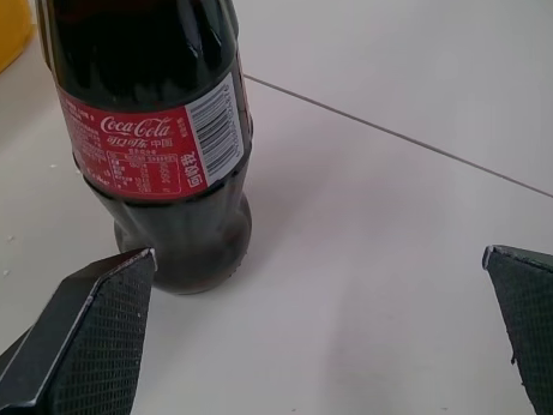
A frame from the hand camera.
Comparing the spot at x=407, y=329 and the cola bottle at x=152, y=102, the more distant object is the spot at x=407, y=329.
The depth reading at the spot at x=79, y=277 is 76 millimetres.
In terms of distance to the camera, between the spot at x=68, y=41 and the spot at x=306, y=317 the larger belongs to the spot at x=306, y=317.
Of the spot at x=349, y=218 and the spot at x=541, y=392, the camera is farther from the spot at x=349, y=218.
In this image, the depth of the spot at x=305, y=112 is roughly 272 millimetres.
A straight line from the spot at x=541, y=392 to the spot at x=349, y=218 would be 153 millimetres long.
